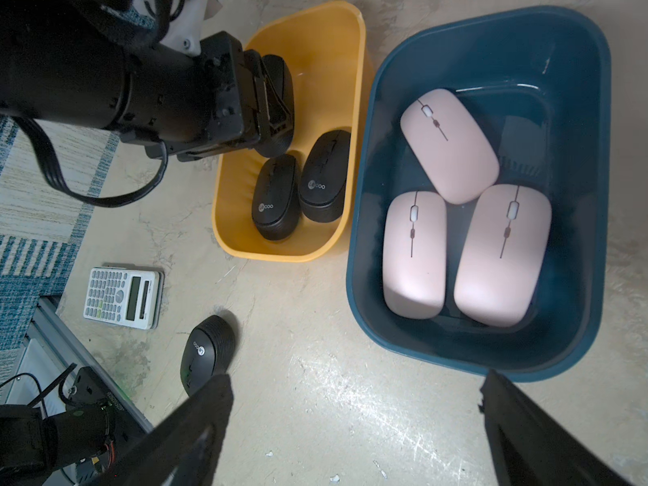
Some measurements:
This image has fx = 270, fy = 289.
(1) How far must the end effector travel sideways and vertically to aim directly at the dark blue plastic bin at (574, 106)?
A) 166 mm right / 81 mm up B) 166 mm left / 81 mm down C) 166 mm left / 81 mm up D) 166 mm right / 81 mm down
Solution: A
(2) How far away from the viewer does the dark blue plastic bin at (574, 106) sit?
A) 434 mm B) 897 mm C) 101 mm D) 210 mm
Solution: D
